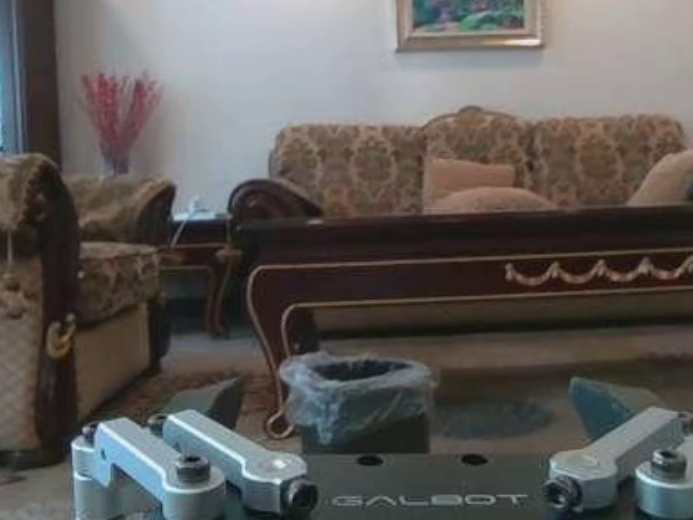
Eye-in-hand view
**Question:** Estimate, in the real 3D scene, the distance from the trash bin at pixel (358, 399) to the point at (83, 27).
**Answer:** approx 3.40 m

**Question:** Please give distance of the point at (267, 100) from the point at (18, 69).
**Answer:** approx 1.23 m

**Question:** What's the distance from my viewpoint to the trash bin at pixel (358, 399)?
**Answer:** Estimated at 1.10 m.

**Question:** What's the distance from my viewpoint to the point at (18, 69)?
**Answer:** 3.41 m from the camera.

